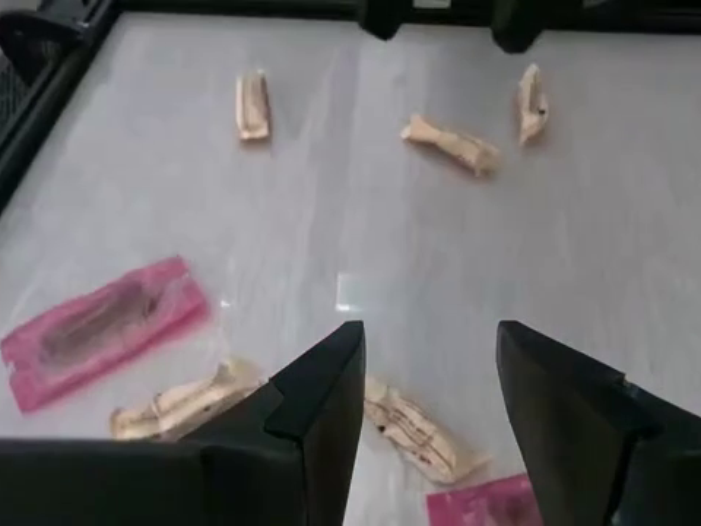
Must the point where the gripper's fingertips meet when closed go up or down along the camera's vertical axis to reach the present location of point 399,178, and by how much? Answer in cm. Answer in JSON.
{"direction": "up", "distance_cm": 8.4}

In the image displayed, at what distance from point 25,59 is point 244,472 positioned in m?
0.538

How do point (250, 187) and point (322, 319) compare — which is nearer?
point (322, 319)

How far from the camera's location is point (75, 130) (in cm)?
39.8

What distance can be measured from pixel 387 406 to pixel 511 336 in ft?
0.567

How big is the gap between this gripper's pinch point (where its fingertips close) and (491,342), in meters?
0.190

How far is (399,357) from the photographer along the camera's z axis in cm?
28.1

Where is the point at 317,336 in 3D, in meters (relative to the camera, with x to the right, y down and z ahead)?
(-0.019, 0.045, 0.291)

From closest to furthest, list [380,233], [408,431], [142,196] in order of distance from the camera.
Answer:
[408,431]
[380,233]
[142,196]

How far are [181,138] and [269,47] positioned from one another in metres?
0.137

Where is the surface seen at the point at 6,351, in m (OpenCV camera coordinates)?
(-0.200, 0.052, 0.291)

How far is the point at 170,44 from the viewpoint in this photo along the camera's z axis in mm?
462

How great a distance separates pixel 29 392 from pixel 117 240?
10.8 centimetres

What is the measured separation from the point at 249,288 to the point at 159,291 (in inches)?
2.17

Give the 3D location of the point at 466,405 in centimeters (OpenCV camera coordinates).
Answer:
(6.6, 8.1, 26.3)

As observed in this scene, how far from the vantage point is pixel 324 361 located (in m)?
0.084

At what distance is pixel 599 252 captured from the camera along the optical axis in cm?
31.6

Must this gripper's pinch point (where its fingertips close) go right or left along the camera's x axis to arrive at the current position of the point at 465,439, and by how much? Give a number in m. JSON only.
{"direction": "right", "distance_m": 0.043}

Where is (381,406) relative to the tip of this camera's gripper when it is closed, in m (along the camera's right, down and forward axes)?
(-0.002, 0.058, 0.149)

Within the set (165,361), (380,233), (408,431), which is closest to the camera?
(408,431)

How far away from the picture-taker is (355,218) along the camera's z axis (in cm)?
34.0

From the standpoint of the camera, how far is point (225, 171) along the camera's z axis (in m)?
0.369

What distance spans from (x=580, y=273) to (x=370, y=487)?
19.2 centimetres

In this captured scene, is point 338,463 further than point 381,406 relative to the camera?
No

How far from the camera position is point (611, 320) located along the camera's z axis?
0.286 m

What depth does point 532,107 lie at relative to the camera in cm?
38.8

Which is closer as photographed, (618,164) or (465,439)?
(465,439)
